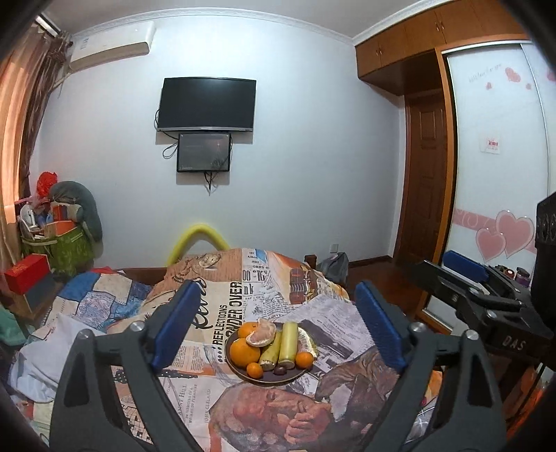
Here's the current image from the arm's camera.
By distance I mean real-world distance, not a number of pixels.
Input: distance from point x=399, y=192 to point x=360, y=187? Round it.
Output: approx 0.6 m
Input: For my depth test, please say which of point x=360, y=187 and point x=168, y=213 is the farther object.
Output: The more distant is point x=360, y=187.
Input: Guess how far point x=407, y=142 is from the lens. Round it.
Output: Estimated at 2.0 m.
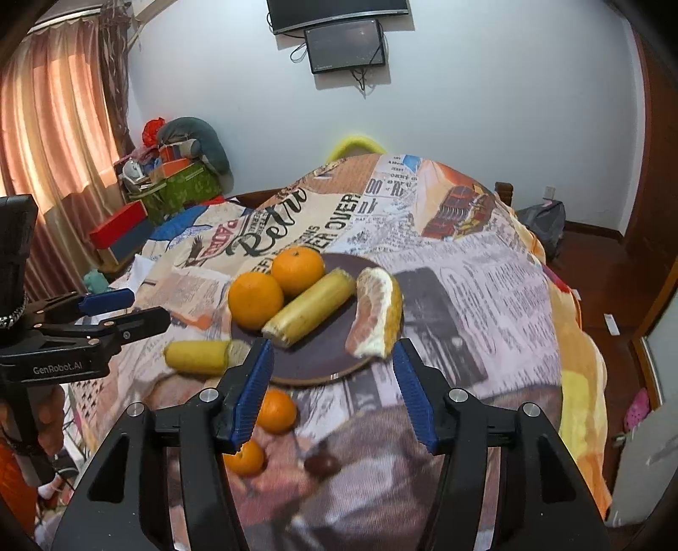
Input: distance from point x=551, y=217 to point x=412, y=397? Round it.
Output: approx 1.5 m
Input: For my depth test, please say which of point x=257, y=446 and point x=112, y=208 is the farther object.
Output: The more distant is point x=112, y=208.
Input: Guess how far point x=551, y=217 is from the lens. Round it.
Output: Estimated at 1.0 m.
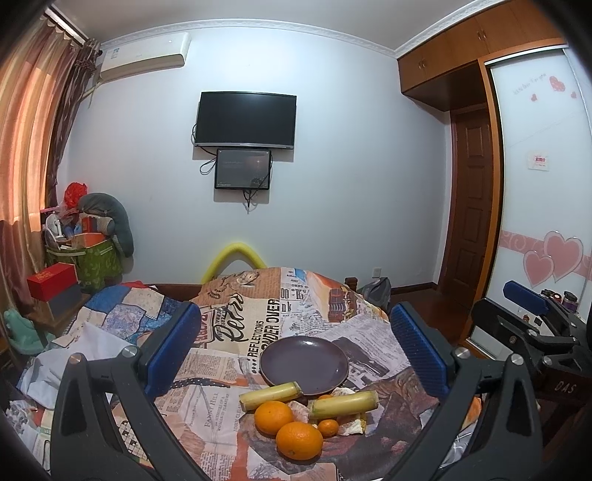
Input: distance from point x=304, y=50 to point x=187, y=265? Round it.
Output: approx 2.1 m
Input: For my depth test, please say which of point x=298, y=224 and point x=366, y=334 is the farther object.
Output: The more distant is point x=298, y=224.
Input: Guess how far point x=304, y=50 is from the lens. Round it.
Output: Estimated at 1.5 m.
